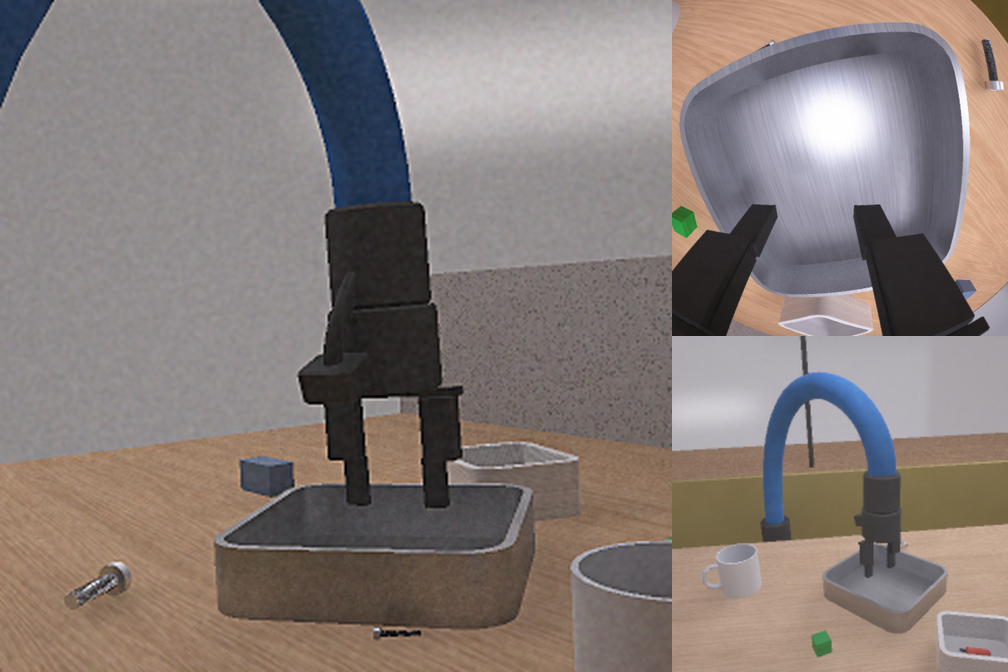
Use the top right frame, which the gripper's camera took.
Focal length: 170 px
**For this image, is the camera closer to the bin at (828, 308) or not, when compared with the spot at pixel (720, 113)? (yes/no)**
No

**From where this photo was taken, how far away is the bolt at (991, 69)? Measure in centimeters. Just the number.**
10

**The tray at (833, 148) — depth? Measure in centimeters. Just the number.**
14

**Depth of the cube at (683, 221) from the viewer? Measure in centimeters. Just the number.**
14

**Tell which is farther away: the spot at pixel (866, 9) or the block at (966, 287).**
block at (966, 287)

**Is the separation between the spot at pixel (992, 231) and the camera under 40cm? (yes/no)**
Yes

